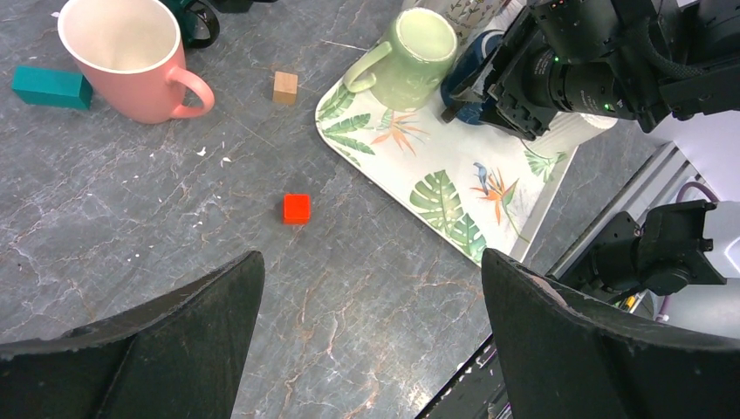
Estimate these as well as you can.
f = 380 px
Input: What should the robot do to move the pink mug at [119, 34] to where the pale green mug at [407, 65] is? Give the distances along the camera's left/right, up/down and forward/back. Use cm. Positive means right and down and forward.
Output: 26.1, 0.0, 7.2
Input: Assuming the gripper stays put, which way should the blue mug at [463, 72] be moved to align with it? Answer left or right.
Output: left
